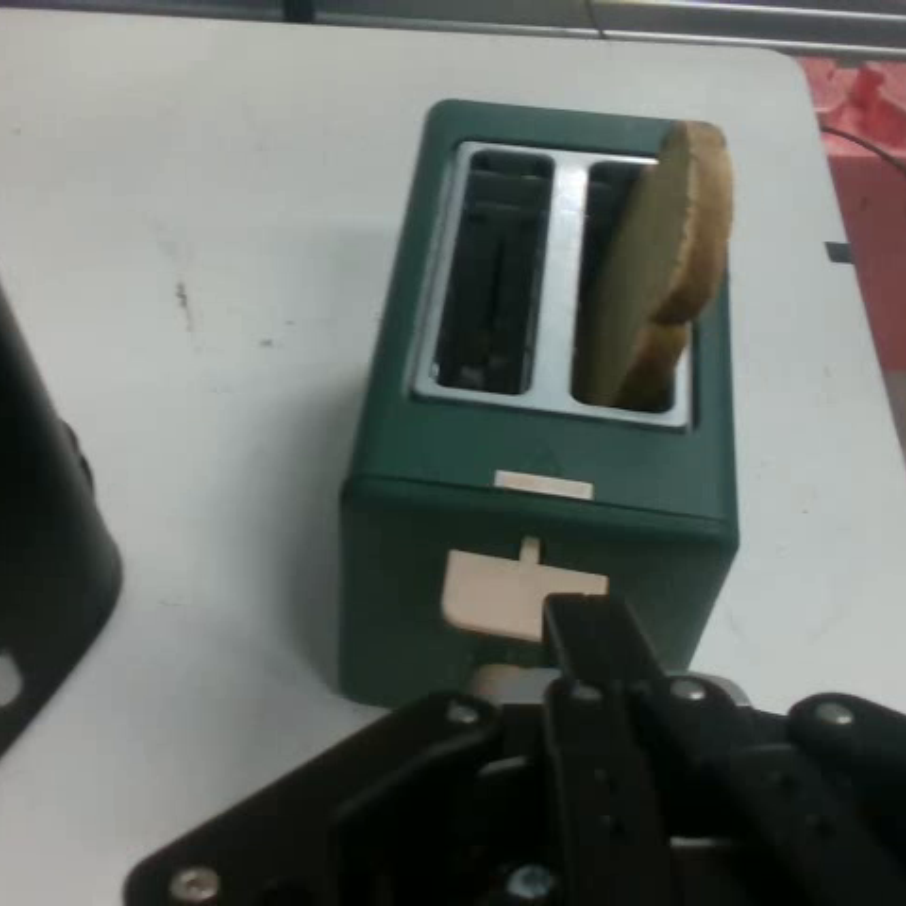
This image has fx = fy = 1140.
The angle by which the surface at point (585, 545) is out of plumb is 7°.
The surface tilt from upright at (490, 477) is 87°.
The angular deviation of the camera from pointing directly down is 39°.
